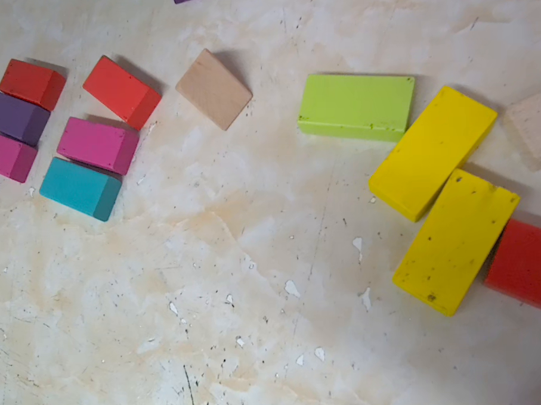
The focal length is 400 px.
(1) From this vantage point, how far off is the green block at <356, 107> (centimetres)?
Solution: The depth is 22.2 centimetres.
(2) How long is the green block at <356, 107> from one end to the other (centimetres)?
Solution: My estimate is 5.9 centimetres.
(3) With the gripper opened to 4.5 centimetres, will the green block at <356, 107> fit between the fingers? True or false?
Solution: True
